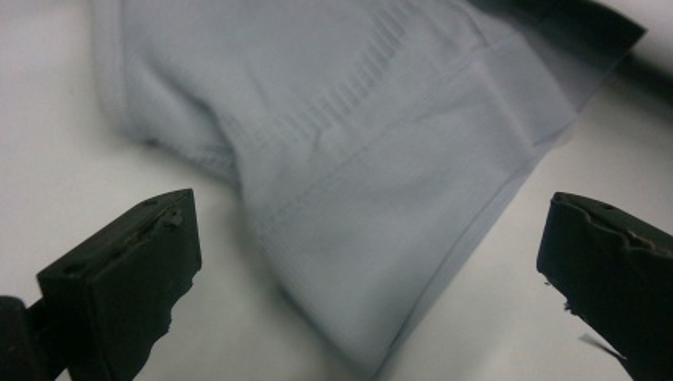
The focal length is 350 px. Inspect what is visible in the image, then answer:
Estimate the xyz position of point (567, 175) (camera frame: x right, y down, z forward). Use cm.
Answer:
(12.1, -0.8, 18.0)

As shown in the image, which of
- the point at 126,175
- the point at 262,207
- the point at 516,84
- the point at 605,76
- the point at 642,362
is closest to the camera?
the point at 642,362

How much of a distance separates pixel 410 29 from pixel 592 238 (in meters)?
0.13

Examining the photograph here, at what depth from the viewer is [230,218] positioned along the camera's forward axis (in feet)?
0.46

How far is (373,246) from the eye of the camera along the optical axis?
5.25 inches

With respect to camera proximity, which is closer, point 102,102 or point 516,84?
point 102,102

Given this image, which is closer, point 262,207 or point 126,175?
point 262,207

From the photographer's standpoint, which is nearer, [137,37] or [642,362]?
[642,362]

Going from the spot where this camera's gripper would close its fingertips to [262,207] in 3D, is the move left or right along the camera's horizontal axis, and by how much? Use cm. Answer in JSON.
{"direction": "left", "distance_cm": 3.6}

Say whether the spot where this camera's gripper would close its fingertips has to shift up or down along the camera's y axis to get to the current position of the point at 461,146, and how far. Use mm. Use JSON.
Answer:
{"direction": "up", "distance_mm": 28}

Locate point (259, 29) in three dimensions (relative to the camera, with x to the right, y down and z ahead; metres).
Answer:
(-0.034, -0.071, 0.151)

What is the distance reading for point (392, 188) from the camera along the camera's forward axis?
142 millimetres

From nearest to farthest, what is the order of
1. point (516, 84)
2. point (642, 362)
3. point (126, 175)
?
point (642, 362)
point (126, 175)
point (516, 84)

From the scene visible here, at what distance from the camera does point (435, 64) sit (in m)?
0.16

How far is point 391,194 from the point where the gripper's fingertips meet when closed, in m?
0.03

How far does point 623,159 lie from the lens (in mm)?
192

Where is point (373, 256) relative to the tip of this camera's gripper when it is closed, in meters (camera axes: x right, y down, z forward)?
(0.005, 0.018, 0.018)

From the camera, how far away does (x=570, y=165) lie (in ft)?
0.60

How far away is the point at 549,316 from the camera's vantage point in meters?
0.14

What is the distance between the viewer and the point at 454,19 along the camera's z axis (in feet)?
0.55

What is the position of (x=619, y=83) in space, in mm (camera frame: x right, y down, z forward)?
(187, -71, 226)

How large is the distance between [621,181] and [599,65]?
9.1cm

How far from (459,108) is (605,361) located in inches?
4.68

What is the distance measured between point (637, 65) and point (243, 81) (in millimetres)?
271

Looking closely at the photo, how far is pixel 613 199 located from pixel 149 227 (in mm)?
210

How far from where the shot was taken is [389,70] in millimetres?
154

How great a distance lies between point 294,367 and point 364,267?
0.04 metres
